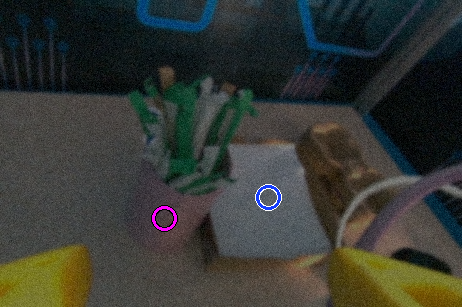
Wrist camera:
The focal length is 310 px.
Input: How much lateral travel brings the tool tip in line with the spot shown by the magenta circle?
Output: left by 51mm
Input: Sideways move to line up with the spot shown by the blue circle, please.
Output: right by 98mm
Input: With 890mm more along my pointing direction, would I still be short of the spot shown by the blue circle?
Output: no
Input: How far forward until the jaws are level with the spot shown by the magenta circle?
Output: about 216mm
